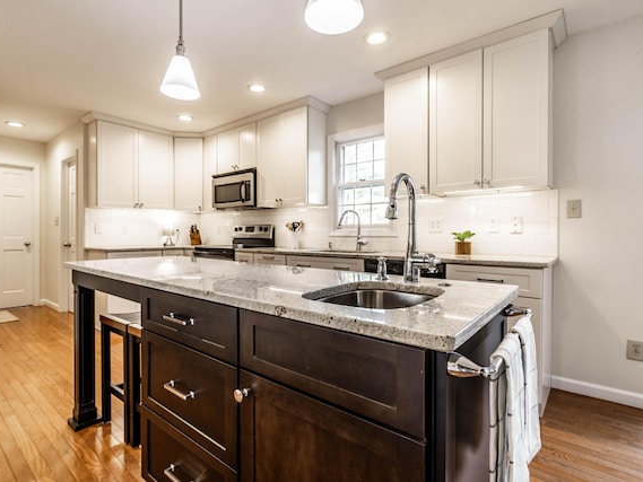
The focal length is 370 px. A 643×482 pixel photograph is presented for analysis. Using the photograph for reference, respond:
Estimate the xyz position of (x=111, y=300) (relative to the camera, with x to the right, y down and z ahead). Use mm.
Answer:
(-2289, 651, 3941)

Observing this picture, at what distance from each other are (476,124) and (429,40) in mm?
704

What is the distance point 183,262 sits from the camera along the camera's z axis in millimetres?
2108

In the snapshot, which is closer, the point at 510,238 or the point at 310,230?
the point at 510,238

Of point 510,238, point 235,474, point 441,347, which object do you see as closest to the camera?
point 441,347

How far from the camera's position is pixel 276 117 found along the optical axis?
4065 mm

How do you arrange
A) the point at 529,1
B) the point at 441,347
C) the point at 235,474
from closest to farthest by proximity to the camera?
1. the point at 441,347
2. the point at 235,474
3. the point at 529,1

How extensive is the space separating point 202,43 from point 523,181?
249 centimetres

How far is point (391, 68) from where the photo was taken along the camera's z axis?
10.3 ft

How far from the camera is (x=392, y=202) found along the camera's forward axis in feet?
4.38

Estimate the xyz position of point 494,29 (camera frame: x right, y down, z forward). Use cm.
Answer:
(119, -146, 259)

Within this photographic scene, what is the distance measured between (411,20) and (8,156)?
5745mm

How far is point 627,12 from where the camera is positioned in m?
2.42

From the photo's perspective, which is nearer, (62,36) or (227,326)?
(227,326)

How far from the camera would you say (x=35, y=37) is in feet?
8.51

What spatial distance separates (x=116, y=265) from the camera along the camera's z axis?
1925 millimetres

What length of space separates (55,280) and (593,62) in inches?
255

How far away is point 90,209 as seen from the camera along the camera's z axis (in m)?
4.43

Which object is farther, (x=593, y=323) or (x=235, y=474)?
(x=593, y=323)

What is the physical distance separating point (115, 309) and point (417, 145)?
3.53m

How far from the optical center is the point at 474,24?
252cm

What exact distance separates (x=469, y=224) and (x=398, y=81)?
134 cm

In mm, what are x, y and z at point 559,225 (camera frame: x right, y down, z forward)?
(1712, -114, 2703)
